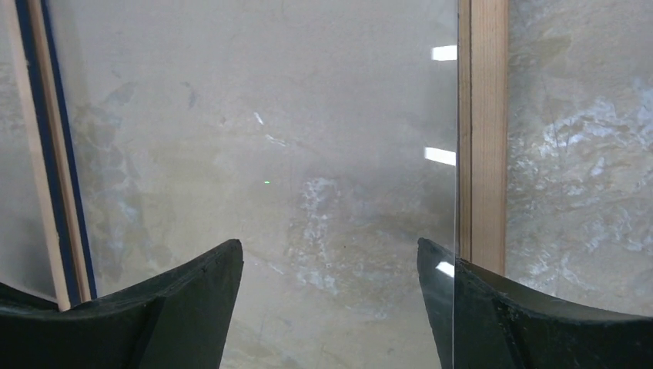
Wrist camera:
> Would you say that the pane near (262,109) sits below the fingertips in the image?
No.
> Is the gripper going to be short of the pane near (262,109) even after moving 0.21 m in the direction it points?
No.
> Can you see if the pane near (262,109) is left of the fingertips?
Yes.
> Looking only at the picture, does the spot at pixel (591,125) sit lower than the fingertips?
No.
